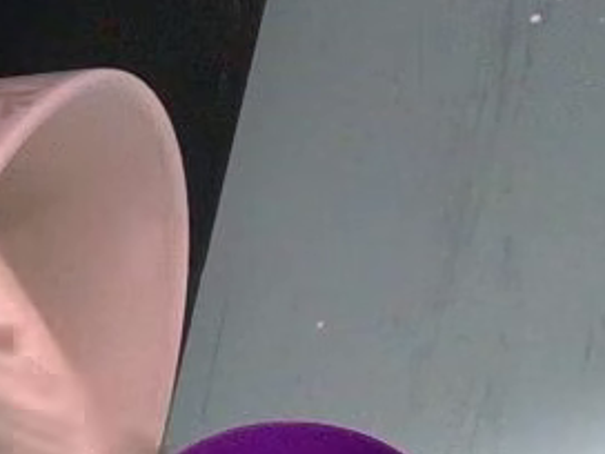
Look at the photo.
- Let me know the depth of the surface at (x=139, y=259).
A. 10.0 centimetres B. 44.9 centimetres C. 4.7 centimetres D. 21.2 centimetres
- D
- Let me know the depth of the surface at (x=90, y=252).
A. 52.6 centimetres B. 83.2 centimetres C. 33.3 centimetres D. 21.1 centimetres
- D
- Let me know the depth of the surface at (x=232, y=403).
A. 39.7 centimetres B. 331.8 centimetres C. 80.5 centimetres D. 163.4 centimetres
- C
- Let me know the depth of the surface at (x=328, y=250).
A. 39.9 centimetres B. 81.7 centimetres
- B
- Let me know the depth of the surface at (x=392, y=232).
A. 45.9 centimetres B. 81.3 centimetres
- B
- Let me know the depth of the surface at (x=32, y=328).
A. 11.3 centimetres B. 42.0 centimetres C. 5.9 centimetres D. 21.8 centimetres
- D
